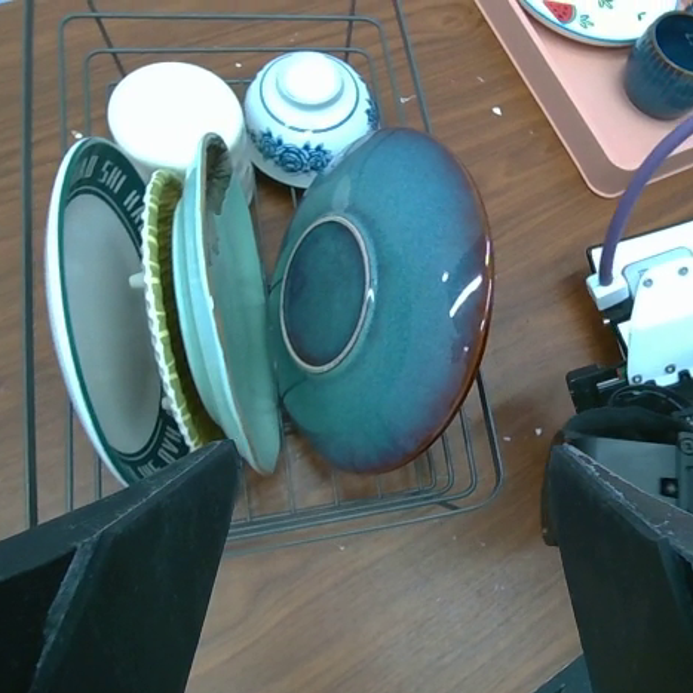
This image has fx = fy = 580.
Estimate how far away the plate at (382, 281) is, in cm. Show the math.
Actual size: about 20.0 cm
Edge pixels: (361, 471), (399, 130)
Size in the image = sqrt((399 - 361)^2 + (471 - 130)^2) = 343 px
Distance from the camera = focal length * actual size / size in the image = 580 * 20.0 / 343 = 33.8 cm
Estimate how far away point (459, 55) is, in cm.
57.1
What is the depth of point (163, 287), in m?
0.274
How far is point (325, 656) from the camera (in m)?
0.390
